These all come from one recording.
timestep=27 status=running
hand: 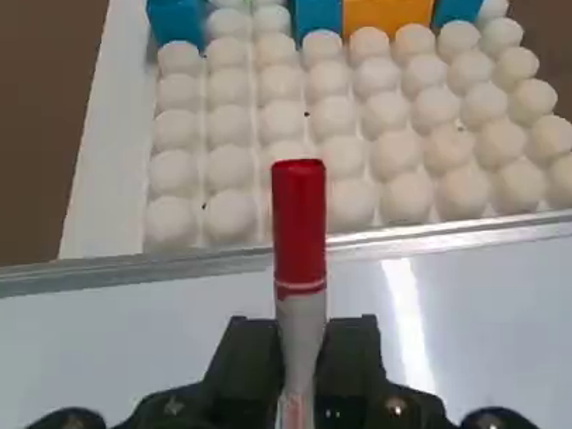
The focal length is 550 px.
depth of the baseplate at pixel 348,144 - 30.6cm
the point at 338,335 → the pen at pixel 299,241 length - 2.7cm
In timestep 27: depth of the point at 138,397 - 24.9cm
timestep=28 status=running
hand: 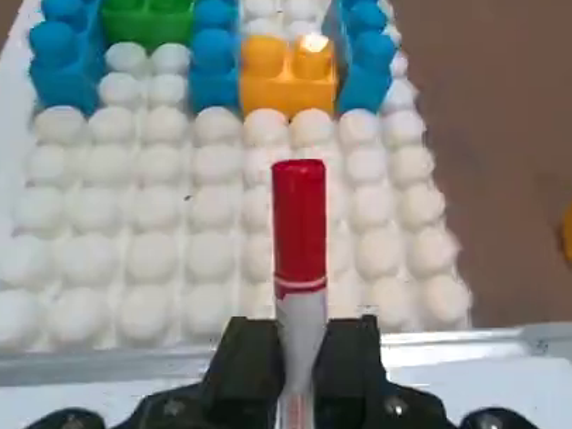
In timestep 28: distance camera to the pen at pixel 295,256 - 12.6cm
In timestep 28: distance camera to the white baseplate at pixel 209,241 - 30.5cm
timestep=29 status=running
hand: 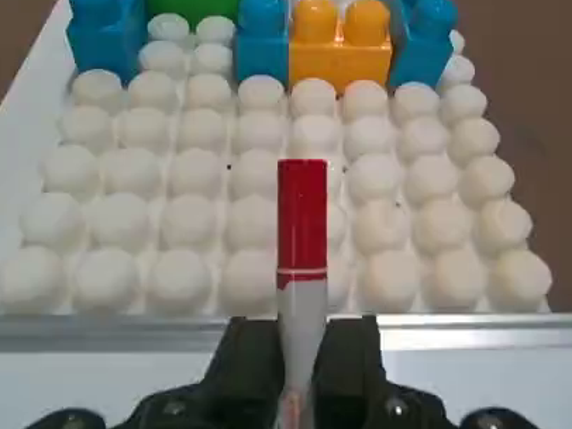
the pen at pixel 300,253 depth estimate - 12.7cm
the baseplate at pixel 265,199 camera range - 27.3cm
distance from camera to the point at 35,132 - 32.5cm
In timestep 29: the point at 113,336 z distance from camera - 23.5cm
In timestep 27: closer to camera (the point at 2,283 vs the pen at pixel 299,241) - the pen at pixel 299,241
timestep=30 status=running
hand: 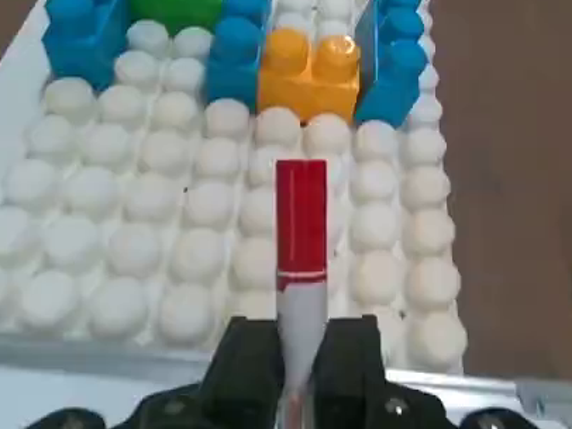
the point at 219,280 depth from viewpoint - 28.3cm
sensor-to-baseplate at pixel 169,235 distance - 29.4cm
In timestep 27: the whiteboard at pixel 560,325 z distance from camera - 25.1cm
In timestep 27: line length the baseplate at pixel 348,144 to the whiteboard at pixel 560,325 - 14.4cm
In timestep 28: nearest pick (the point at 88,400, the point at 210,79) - the point at 88,400
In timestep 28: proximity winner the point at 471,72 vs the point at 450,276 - the point at 450,276
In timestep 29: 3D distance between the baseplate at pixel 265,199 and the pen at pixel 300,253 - 14.7cm
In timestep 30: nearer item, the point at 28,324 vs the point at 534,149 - the point at 28,324
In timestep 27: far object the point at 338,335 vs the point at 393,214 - the point at 393,214
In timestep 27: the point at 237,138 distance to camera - 31.5cm
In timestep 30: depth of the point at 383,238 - 29.8cm
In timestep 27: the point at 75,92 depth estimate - 37.8cm
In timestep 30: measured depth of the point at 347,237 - 30.5cm
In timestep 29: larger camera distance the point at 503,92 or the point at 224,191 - the point at 503,92
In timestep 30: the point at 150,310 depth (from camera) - 27.1cm
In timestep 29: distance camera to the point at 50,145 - 31.8cm
